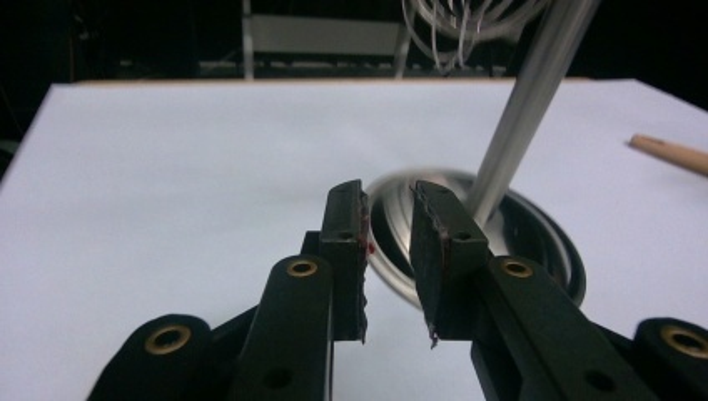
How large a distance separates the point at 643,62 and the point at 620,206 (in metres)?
1.249

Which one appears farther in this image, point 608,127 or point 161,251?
point 608,127

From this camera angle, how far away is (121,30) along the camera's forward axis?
5.262ft

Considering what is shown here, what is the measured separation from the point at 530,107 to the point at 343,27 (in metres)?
1.644

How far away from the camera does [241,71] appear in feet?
6.241

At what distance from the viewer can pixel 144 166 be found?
9.62 inches

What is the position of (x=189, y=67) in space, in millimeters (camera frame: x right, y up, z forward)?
(-688, 557, 1506)

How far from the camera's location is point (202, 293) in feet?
0.575

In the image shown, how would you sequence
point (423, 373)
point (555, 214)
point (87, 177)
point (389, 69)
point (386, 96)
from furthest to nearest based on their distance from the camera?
1. point (389, 69)
2. point (386, 96)
3. point (555, 214)
4. point (87, 177)
5. point (423, 373)

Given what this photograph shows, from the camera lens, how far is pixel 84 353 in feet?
0.477

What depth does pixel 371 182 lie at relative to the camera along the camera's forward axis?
26.9cm

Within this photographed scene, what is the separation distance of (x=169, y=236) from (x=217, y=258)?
32 millimetres

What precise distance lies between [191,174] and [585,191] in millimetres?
310

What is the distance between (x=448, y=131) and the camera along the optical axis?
1.172 ft

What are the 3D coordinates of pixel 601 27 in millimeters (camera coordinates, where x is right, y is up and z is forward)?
(869, 609, 1261)

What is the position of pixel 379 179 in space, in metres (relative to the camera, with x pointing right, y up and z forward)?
(0.019, 0.016, 0.264)

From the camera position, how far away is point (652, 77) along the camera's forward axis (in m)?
1.177

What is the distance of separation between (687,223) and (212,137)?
1.258 feet

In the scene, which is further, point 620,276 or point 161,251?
point 620,276

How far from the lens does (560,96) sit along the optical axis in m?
0.497

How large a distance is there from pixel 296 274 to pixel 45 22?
57.75 inches

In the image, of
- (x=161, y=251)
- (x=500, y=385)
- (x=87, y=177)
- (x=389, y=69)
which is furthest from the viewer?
(x=389, y=69)

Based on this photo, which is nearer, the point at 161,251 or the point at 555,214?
the point at 161,251
